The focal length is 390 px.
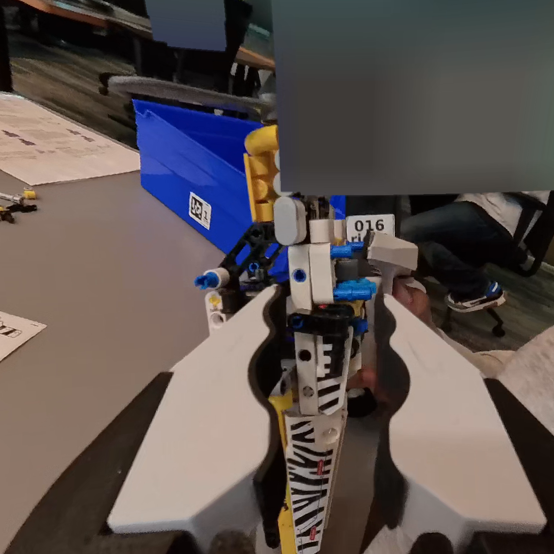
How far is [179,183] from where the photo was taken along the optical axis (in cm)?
51.6

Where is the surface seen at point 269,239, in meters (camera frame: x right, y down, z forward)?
(-0.001, -0.013, 0.159)

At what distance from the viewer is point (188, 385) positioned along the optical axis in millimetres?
92

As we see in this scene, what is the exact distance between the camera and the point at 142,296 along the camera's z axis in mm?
376

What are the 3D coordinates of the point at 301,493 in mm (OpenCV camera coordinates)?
(11, 95, 158)

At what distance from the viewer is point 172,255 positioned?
0.452 metres

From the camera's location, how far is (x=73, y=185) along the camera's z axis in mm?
534

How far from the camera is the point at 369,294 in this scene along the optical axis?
0.454 feet

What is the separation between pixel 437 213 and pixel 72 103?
2996 millimetres

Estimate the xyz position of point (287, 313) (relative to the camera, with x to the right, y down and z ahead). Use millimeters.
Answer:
(5, 14, 142)

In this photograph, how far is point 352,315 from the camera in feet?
0.460

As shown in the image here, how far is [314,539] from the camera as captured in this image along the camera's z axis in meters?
0.167

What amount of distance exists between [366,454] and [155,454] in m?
0.237

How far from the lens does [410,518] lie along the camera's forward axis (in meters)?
0.063

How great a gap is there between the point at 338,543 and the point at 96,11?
9.012ft
